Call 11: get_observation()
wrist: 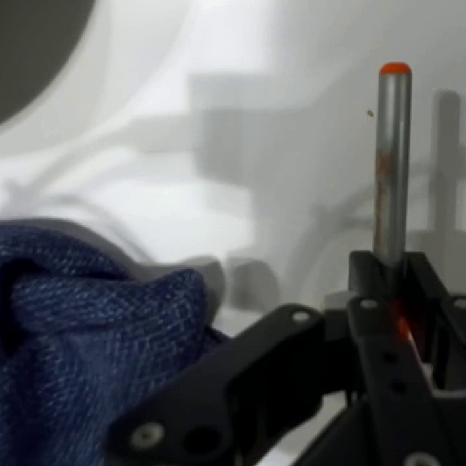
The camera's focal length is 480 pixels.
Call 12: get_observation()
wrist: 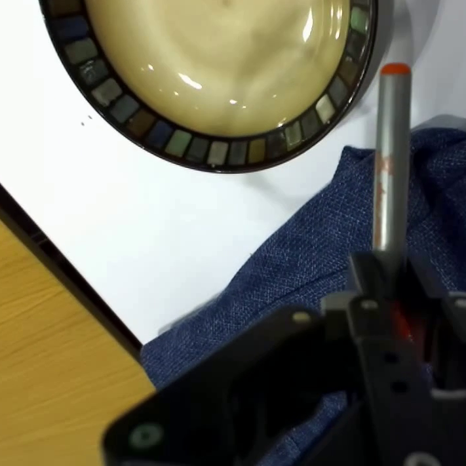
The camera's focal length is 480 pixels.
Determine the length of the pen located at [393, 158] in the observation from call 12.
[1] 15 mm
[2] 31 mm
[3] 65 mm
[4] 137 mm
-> 3
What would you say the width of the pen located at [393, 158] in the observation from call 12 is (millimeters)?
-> 11 mm
